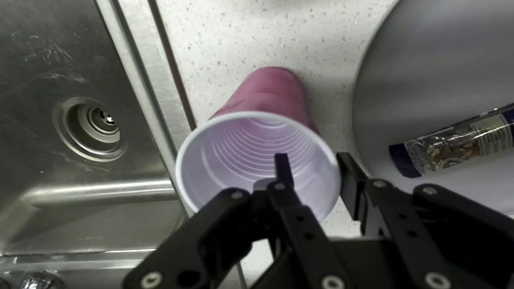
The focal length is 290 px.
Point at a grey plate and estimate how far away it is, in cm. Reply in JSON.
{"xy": [434, 79], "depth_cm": 24.1}
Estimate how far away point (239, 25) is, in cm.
23.4
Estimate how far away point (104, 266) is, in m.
0.426
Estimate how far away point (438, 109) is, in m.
0.254
